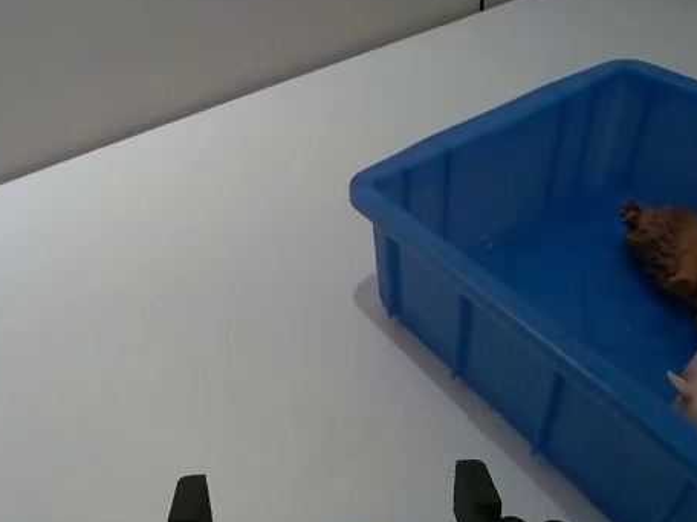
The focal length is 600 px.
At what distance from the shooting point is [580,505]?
0.722 ft

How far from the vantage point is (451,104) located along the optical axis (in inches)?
17.65

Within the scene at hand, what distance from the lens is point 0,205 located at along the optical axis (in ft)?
1.267

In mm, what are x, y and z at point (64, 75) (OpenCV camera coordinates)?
(-200, -131, 414)

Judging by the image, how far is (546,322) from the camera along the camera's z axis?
18.8 cm

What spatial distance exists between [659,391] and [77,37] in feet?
1.331

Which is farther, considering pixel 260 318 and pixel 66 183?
pixel 66 183

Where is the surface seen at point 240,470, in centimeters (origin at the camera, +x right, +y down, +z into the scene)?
(-4.4, 8.5, 23.8)

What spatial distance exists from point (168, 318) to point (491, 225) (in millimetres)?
172

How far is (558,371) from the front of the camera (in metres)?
0.183

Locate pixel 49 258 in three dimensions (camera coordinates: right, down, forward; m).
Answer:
(-0.176, -0.002, 0.341)

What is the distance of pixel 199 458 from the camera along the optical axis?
0.242m

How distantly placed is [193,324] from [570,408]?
0.591 feet

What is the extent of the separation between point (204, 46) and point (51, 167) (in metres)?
0.148

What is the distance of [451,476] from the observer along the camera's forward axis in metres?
0.232

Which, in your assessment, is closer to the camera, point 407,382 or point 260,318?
point 407,382

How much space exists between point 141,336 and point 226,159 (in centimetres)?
16.2

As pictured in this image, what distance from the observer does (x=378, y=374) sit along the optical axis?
0.887 ft

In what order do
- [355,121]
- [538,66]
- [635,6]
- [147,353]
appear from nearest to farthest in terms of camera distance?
[147,353] → [355,121] → [538,66] → [635,6]

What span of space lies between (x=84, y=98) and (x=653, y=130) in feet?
1.203

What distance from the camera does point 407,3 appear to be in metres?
0.543

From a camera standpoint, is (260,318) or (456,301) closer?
(456,301)

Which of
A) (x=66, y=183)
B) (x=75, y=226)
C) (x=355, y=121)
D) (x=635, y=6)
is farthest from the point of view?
(x=635, y=6)
